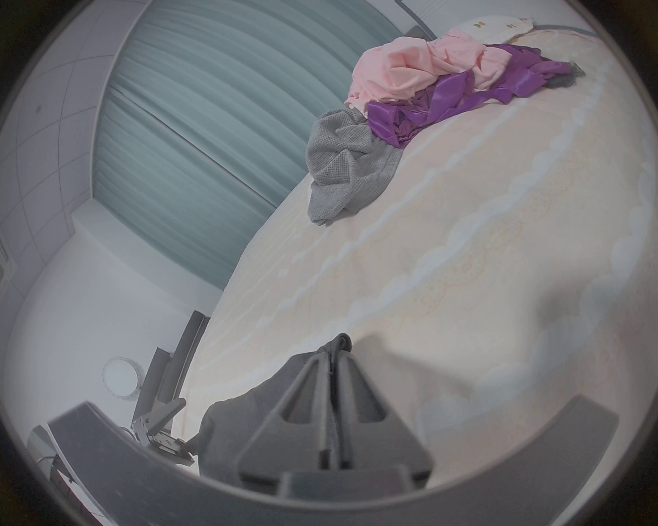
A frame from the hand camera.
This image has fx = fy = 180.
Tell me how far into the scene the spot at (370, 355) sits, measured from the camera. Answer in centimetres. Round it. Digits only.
10

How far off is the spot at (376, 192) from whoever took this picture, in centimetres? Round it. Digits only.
20

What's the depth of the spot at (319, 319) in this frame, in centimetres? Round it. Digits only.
16

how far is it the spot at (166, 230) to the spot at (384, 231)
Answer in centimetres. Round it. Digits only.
250

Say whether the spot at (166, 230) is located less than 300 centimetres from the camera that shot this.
yes

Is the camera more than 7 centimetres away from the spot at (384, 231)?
yes

